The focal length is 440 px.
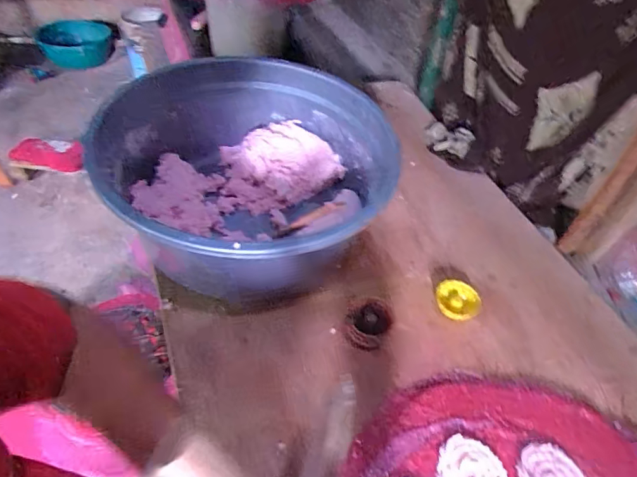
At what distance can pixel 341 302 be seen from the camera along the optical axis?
0.644m

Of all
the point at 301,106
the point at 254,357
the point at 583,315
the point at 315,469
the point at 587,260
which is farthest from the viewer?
the point at 587,260

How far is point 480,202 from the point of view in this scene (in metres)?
0.841

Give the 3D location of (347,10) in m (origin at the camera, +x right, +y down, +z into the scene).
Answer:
(0.097, -0.766, 1.491)

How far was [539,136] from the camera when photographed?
2.569 feet

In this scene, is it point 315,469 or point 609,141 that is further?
point 609,141

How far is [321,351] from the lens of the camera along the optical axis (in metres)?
0.612

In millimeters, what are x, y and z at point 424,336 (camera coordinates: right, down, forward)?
(147, 136, 615)

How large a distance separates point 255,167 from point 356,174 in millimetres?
176

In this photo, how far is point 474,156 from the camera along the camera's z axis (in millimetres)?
918

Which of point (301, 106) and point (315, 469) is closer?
point (315, 469)

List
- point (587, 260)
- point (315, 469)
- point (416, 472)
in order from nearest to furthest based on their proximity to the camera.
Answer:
1. point (315, 469)
2. point (416, 472)
3. point (587, 260)

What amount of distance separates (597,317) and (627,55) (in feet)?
1.242

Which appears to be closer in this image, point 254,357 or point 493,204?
point 254,357

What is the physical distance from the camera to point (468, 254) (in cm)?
75.2

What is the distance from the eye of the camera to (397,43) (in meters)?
1.491

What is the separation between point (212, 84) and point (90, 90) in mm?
2146

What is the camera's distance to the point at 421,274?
692 mm

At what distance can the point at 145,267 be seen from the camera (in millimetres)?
1781

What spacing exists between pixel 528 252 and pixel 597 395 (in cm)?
24.6

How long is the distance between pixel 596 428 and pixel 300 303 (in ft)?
1.314

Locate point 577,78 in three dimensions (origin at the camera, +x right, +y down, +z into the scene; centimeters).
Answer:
(40.6, -25.1, 69.7)

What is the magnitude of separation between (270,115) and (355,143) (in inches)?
6.31
